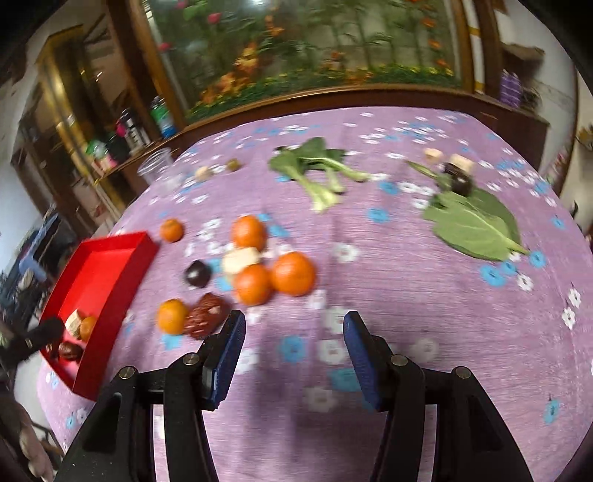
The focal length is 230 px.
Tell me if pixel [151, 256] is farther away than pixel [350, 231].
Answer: yes
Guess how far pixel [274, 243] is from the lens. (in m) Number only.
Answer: 0.222
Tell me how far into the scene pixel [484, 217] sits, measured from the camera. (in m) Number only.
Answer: 0.173
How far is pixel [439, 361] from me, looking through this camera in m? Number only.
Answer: 0.120
